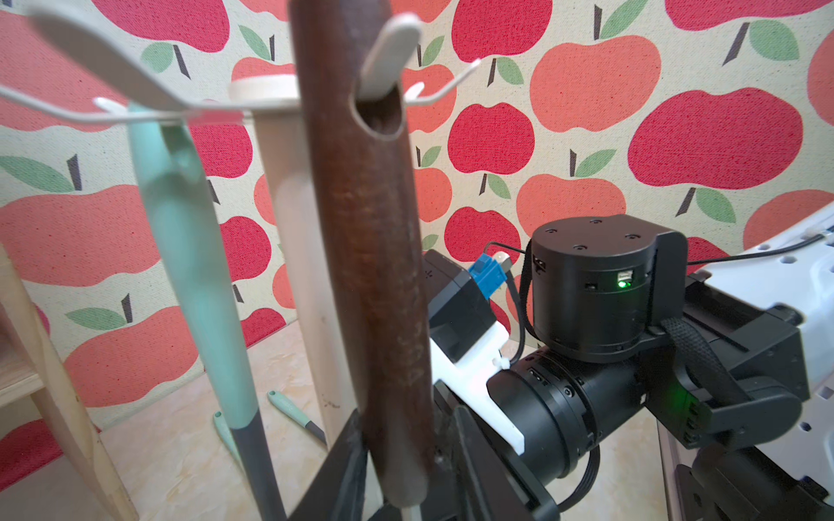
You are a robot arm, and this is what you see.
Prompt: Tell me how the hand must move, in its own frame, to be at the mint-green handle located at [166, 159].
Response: left: 2.5 inches, up: 2.9 inches and forward: 0.6 inches

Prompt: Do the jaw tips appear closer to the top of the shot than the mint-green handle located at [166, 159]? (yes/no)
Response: no

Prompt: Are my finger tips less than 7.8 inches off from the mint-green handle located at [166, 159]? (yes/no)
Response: yes

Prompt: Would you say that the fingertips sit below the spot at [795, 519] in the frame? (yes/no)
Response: no

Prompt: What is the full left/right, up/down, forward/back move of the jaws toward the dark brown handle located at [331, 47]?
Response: left: 0.5 inches, up: 3.7 inches and back: 0.4 inches

